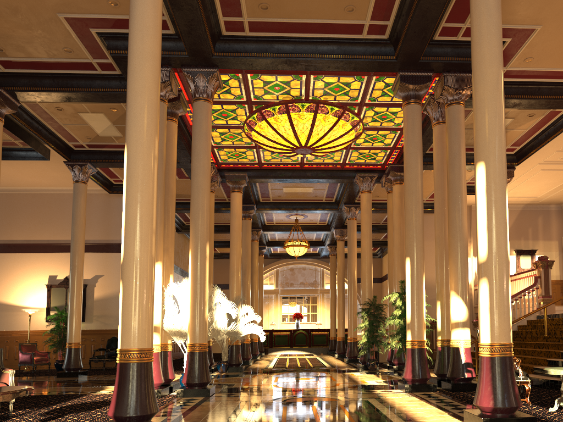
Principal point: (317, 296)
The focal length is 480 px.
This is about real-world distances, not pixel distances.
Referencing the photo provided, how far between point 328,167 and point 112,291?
853 centimetres

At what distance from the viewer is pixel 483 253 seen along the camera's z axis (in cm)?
535

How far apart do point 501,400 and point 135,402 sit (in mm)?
3823

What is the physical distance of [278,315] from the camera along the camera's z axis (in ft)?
99.2

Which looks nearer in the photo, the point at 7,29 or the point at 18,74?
the point at 7,29

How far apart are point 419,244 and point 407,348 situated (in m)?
1.91

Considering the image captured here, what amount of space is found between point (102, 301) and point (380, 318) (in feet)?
32.1

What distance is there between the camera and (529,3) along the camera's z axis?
7.52 m

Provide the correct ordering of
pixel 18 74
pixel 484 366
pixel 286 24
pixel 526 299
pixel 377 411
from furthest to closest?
pixel 526 299, pixel 18 74, pixel 286 24, pixel 377 411, pixel 484 366

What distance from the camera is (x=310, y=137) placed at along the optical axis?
11247 millimetres

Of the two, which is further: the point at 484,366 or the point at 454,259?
the point at 454,259

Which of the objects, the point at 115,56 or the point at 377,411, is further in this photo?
the point at 115,56

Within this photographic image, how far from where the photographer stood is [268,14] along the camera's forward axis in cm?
769

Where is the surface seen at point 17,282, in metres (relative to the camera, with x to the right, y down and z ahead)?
(-10.38, -0.46, 16.43)

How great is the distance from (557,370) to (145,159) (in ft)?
18.5

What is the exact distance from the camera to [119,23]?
787 cm

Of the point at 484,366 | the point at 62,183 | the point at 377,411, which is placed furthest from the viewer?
the point at 62,183

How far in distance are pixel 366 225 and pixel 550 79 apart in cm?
615

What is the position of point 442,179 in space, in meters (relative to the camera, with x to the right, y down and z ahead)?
(2.49, -2.38, 9.74)

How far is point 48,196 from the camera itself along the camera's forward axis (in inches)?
659

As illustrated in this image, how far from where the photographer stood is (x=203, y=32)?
302 inches

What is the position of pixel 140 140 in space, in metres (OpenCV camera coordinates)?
(-1.95, -1.68, 5.14)

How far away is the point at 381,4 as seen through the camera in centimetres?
750
